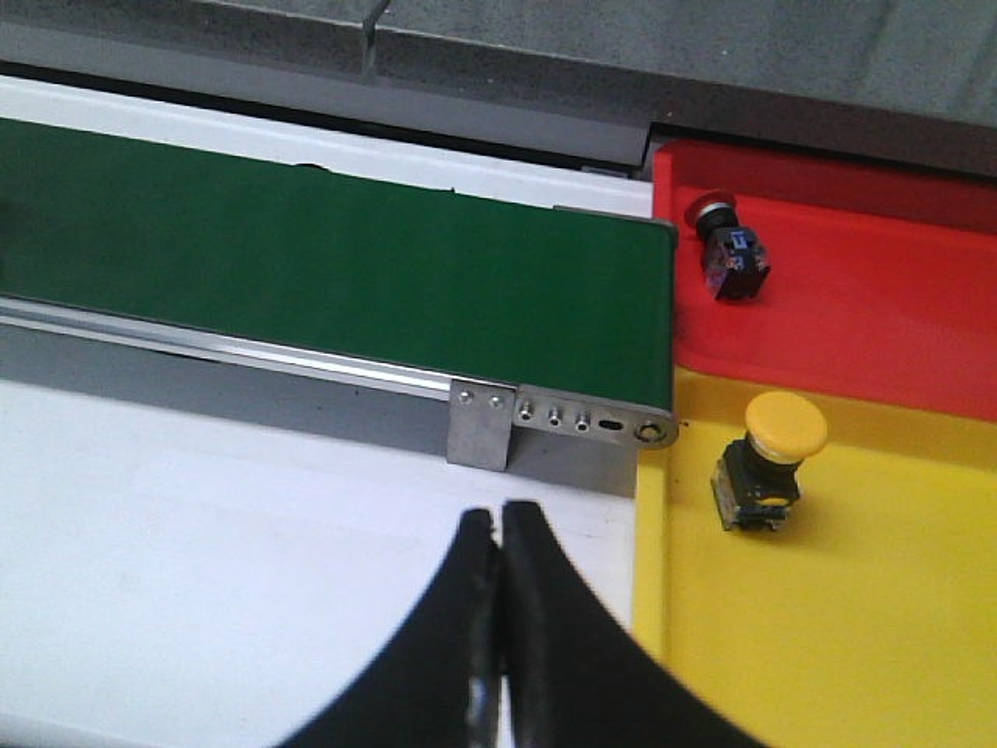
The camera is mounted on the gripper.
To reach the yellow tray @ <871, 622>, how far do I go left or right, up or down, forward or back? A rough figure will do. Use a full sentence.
Seen from the gripper's frame, the fingertips reach the yellow tray @ <871, 622> by moving 7 inches right, 7 inches down and 8 inches forward.
